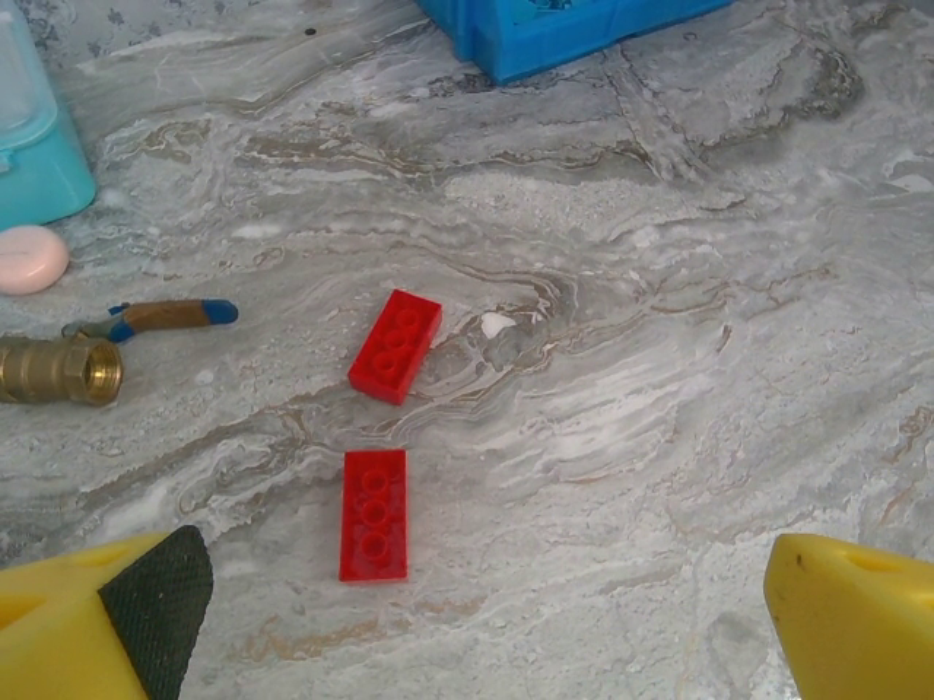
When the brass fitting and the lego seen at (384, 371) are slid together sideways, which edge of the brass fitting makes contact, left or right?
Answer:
Right
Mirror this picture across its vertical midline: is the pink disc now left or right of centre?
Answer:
Right
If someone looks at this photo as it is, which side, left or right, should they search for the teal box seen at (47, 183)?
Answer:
Left
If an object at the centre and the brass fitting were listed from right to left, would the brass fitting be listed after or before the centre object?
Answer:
After
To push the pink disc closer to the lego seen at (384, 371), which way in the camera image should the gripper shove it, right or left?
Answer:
Right
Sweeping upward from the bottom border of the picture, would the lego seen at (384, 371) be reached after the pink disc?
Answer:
No
